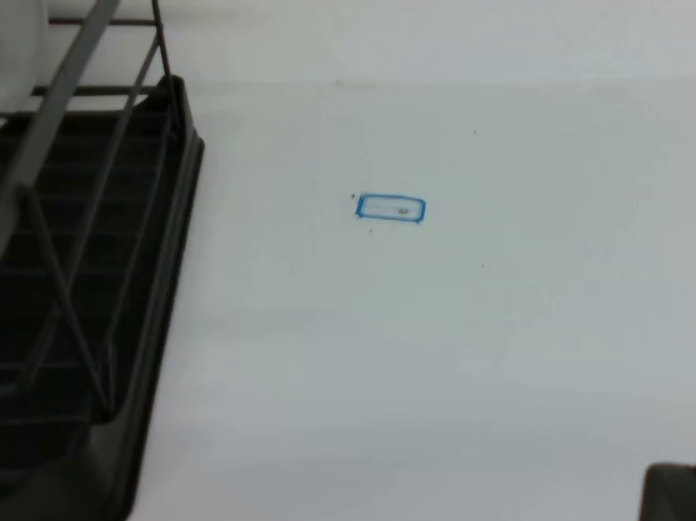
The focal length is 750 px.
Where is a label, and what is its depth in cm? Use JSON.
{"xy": [389, 209], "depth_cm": 41.7}
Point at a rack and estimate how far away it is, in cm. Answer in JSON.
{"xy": [86, 300], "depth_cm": 32.6}
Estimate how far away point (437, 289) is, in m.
0.37
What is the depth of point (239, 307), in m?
0.35
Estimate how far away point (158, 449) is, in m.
0.29
